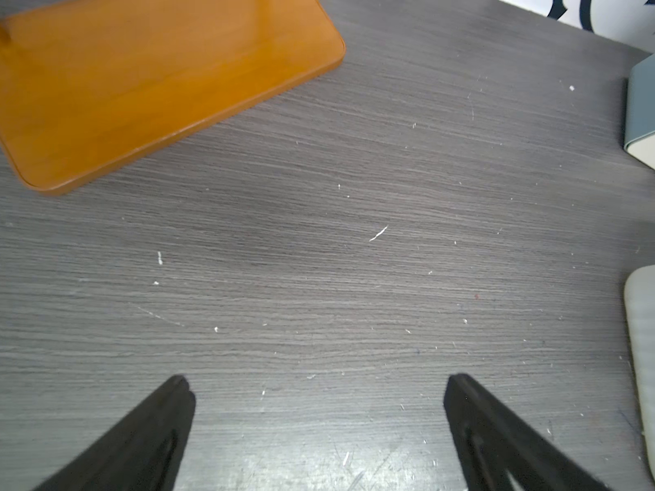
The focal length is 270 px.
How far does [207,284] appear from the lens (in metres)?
0.213

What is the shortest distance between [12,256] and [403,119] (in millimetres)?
350

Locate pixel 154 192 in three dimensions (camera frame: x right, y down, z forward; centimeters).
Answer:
(-14.1, -4.0, 21.3)

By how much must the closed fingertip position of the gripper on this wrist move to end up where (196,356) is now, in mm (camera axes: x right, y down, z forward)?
(-93, 30, 106)

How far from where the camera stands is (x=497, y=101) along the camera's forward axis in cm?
33.7

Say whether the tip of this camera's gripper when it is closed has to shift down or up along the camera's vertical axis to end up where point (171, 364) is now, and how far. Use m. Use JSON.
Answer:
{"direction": "down", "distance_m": 0.034}

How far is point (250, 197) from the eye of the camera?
9.22 inches

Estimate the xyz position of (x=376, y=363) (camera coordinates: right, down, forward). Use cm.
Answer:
(4.1, 9.4, 23.9)

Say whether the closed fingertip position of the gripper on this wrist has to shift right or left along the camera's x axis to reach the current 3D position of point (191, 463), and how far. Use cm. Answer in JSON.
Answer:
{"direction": "left", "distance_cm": 9.0}

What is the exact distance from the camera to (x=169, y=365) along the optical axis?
196mm

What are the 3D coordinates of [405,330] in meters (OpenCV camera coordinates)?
(0.069, 0.071, 0.251)

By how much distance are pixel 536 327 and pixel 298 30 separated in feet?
1.199

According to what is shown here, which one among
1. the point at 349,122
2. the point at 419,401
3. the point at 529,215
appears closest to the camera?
the point at 419,401

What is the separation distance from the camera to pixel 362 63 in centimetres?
29.3

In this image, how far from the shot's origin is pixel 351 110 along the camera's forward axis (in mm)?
278

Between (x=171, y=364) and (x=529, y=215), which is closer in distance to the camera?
(x=171, y=364)

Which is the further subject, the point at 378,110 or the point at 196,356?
the point at 378,110

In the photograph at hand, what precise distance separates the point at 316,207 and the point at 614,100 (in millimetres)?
463

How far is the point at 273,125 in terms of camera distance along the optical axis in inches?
9.91

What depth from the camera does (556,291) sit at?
30.4 centimetres

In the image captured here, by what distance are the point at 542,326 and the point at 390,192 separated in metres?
0.199

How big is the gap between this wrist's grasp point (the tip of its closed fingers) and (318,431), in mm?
149

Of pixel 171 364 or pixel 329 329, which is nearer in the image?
pixel 171 364

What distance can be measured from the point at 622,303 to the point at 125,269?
0.499 m

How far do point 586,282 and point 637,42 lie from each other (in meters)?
0.442

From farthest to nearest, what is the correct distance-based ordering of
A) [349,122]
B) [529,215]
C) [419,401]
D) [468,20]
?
[468,20], [529,215], [349,122], [419,401]

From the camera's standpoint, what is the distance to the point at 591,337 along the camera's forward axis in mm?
305
